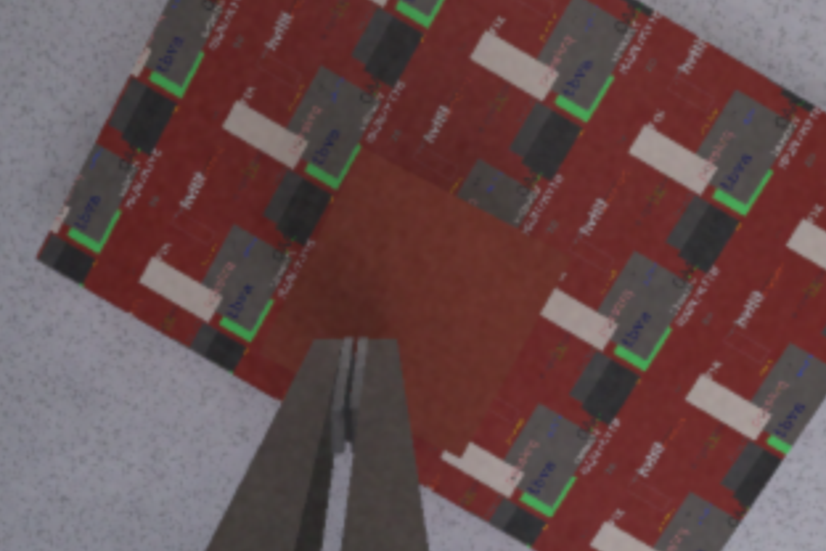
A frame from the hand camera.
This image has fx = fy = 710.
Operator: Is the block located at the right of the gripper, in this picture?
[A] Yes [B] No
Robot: A
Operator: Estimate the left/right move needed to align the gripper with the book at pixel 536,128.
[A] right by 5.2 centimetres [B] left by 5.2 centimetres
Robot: A
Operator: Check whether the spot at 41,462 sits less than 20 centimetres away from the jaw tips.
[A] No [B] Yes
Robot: B
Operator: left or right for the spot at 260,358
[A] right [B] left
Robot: B
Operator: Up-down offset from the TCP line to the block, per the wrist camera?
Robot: up by 1.2 centimetres
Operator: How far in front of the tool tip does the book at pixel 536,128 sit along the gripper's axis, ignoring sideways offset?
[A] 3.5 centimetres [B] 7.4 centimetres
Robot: B
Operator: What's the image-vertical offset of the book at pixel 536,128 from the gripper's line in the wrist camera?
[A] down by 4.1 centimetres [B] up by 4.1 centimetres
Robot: B
